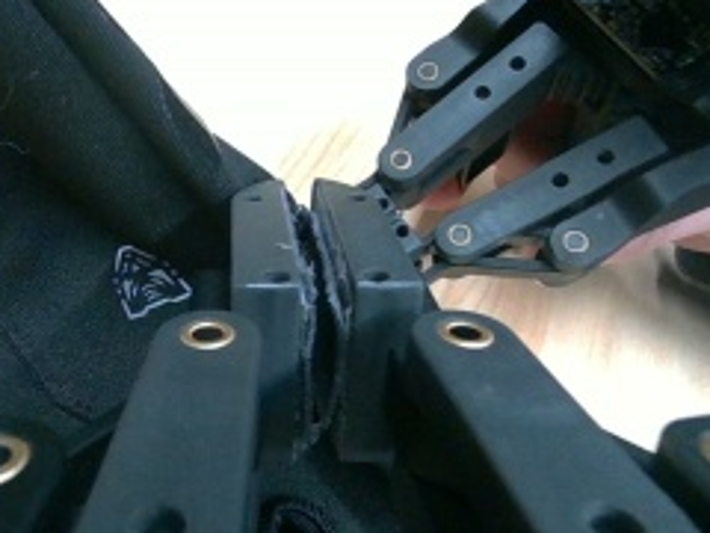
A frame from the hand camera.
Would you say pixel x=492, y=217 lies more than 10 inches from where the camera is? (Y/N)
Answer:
N
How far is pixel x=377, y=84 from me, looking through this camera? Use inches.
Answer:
Pixel x=377, y=84 sits about 9.9 inches away.
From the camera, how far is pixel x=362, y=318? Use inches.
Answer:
Around 3.3 inches.
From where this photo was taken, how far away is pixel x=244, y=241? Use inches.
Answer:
3.7 inches or so.
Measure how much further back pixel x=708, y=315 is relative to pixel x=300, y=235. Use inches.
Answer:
Pixel x=708, y=315 is farther by 7.7 inches.
